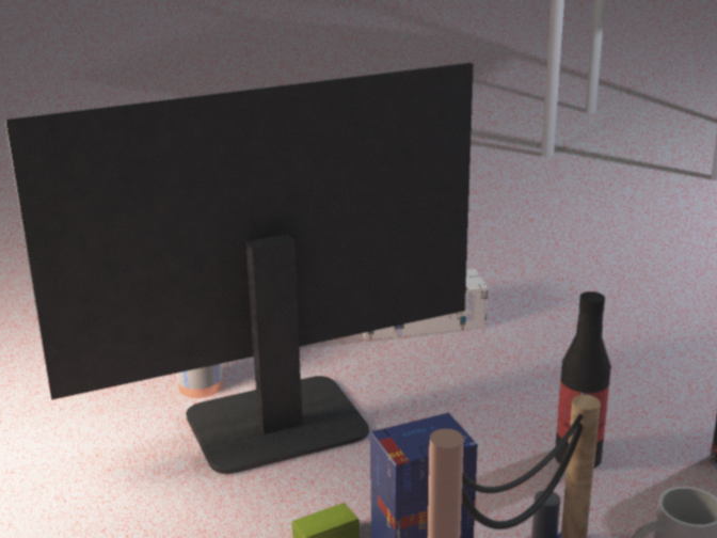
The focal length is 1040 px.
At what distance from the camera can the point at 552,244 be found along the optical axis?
194.9 centimetres

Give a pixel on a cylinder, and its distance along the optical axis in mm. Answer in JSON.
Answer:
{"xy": [546, 517], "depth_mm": 1164}

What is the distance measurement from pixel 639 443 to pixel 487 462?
208 millimetres

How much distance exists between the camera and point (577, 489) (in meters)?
1.072

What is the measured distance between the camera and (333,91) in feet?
4.114

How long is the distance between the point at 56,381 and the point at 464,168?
0.584 metres

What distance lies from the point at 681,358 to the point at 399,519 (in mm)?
673

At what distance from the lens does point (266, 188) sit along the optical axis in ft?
4.165

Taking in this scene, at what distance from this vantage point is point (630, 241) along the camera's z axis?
6.422 feet

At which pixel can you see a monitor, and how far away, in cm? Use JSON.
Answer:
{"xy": [245, 241], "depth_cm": 128.7}

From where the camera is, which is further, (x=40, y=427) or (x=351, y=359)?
(x=351, y=359)

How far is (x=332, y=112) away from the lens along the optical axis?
1264mm

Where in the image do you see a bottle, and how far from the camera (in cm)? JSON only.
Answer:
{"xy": [585, 369], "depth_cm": 125.5}

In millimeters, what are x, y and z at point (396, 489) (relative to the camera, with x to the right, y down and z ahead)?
(38, 224, 1055)

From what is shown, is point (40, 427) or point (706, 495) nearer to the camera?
point (706, 495)

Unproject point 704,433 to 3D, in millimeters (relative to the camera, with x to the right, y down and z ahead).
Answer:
(461, 219, 1384)

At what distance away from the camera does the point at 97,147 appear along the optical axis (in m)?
1.168

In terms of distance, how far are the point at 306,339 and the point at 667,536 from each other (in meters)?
0.522

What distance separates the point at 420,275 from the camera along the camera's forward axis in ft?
4.628

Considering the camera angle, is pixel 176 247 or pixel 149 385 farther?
pixel 149 385
